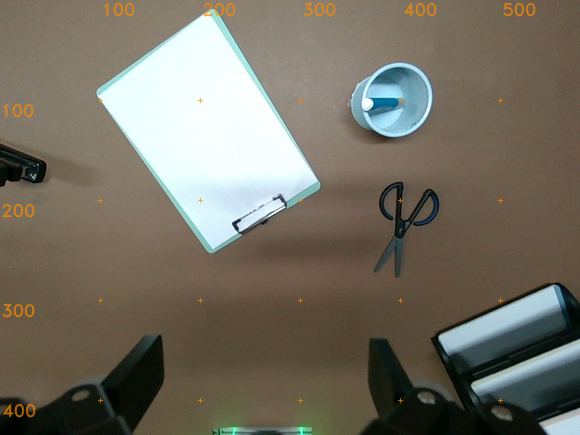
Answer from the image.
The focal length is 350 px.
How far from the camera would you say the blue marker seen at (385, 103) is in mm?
471 mm
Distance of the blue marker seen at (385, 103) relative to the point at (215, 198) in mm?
296 mm
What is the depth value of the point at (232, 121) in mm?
543 mm
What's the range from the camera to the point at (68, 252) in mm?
598 mm
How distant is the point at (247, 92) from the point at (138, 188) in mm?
234 mm
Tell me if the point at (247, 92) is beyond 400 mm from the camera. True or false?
true
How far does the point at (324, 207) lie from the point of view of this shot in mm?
578 mm
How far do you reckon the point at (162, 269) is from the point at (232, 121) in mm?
280 mm
